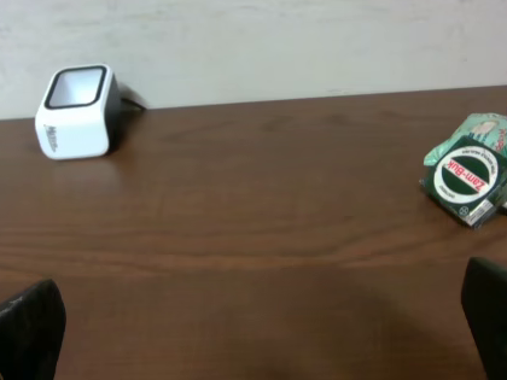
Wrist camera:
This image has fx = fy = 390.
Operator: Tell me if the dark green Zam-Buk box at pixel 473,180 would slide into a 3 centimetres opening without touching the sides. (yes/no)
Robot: No.
